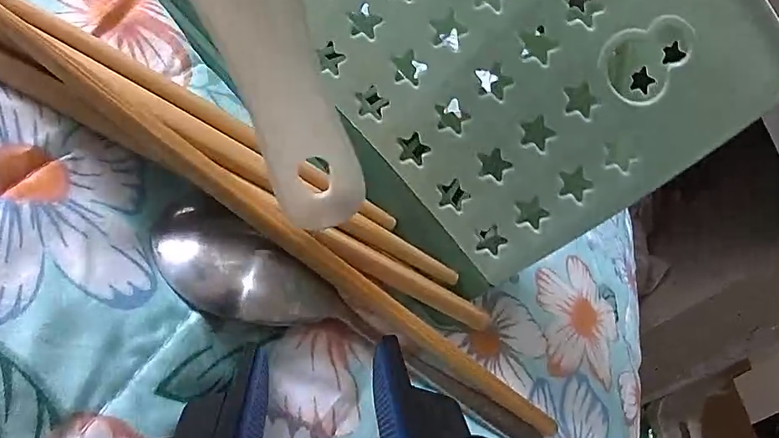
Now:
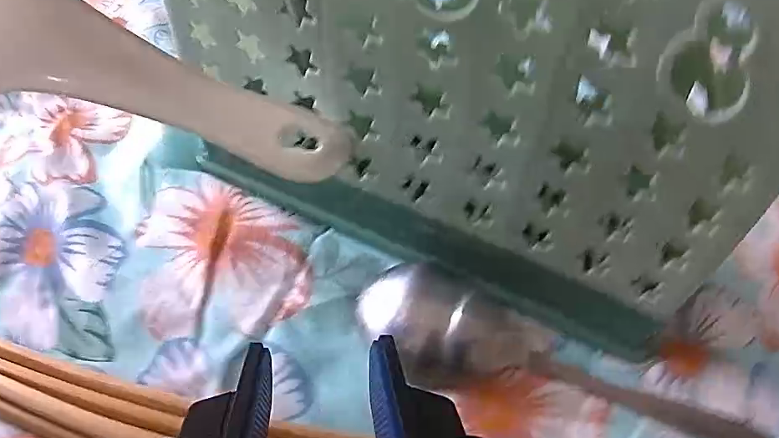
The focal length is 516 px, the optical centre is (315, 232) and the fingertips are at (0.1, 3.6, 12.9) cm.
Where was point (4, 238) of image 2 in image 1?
out of view
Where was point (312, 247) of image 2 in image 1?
[195, 65]
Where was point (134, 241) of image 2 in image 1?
out of view
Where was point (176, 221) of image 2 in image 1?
out of view
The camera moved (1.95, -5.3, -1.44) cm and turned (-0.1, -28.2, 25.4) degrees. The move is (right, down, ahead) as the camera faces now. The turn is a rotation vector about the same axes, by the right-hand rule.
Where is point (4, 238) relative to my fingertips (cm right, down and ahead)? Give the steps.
Match in image 1: out of view, so can't triangulate
Estimated depth ≈ 17.7 cm
Right of the camera ≈ -12.3 cm
Down from the camera ≈ 0.2 cm
From the fingertips = (right, down, depth) - fingertips = (-12.3, 0.2, 17.7) - (0.1, 3.6, 12.9) = (-12.4, -3.4, 4.8) cm
Between the fingers? no
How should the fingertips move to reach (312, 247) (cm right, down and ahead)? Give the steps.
Match in image 1: (195, 65)
Lens distortion: small
With the camera's turn undone = (195, 65) rotated by (0.1, 28.2, -25.4) degrees = (386, 79)
Parallax in y = 79 - 247 = -168 px
Pixels from centre = 79 - 232 = -153 px
Depth = (focal length · move down - pixels from centre · move ahead) / parallax = (516 · (-5.3) - (-153) · (-1.44)) / (-168) = (-2734.8 - 220.32) / (-168) = -2955.12 / (-168) = 17.6 cm
Right of the camera = (x - centre x) · depth / focal length = (312 - 315) · 17.6 / 516 = -0.1 cm
Down from the camera = (y - centre y) · depth / focal length = (247 - 232) · 17.6 / 516 = 0.5 cm
From the fingertips = (right, down, depth) - fingertips = (-0.1, 0.5, 17.6) - (0.1, 3.6, 12.9) = (-0.2, -3.1, 4.7) cm
Between the fingers? no
